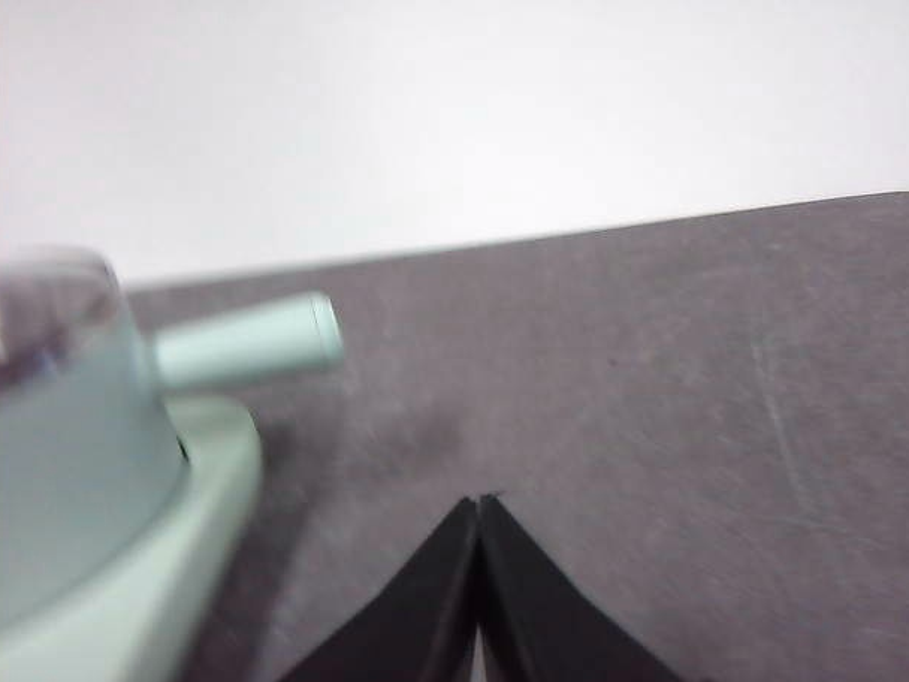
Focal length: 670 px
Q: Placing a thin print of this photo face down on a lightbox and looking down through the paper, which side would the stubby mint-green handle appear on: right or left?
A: Right.
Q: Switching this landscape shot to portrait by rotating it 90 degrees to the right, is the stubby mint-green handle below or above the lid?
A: Below.
